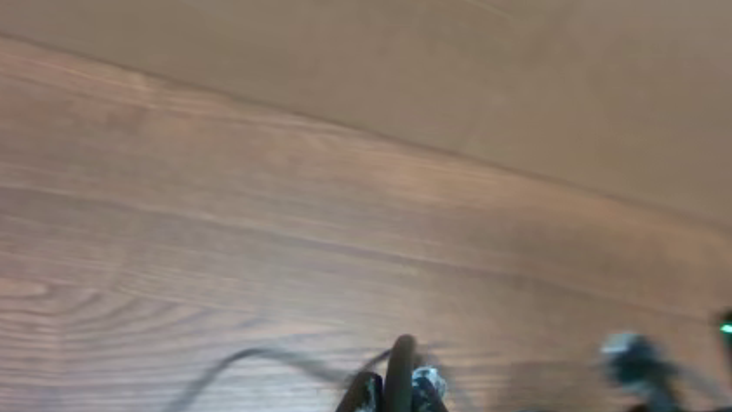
Let me know the depth of the spot at (418,179).
693 millimetres
Need to know the nearer one: the spot at (223,310) or the spot at (412,185).
the spot at (223,310)
Can you tell me whether the spot at (258,379) or the spot at (186,75) is closer to the camera?
the spot at (258,379)
camera distance: the spot at (442,124) less than the spot at (138,405)? (yes/no)
no
what is distance between the spot at (412,185) and the spot at (223,310)
272 millimetres
The spot at (186,75) is how far from the spot at (258,379)?
337 millimetres
